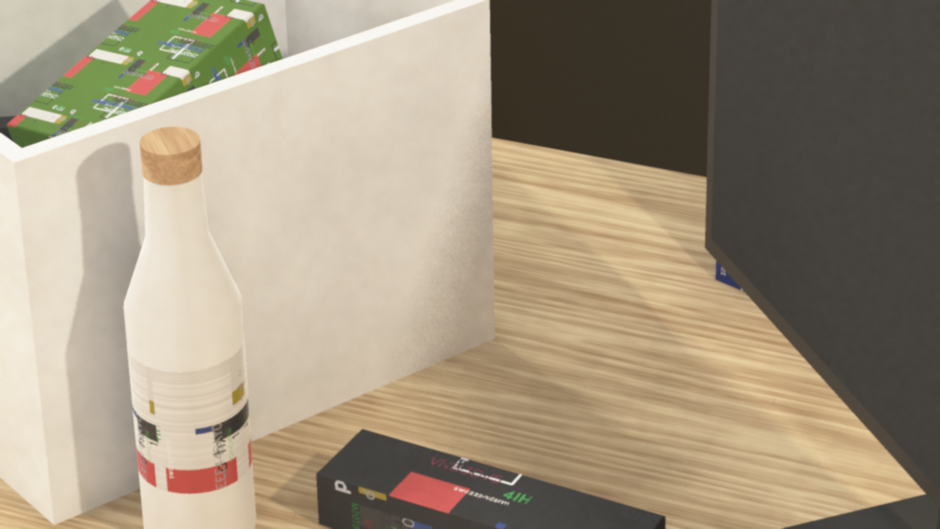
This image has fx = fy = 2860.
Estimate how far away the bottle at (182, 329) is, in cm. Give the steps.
True size ≈ 5.9 cm
Endpoints: (126, 333), (243, 325)
Size in pixels = √((243 − 126)² + (333 − 325)²) = 117 px
Depth = focal length × true size / size in pixels = 2860 × 5.9 / 117 = 144.2 cm
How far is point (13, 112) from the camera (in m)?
1.642
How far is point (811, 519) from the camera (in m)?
1.522
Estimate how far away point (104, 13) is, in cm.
165.4
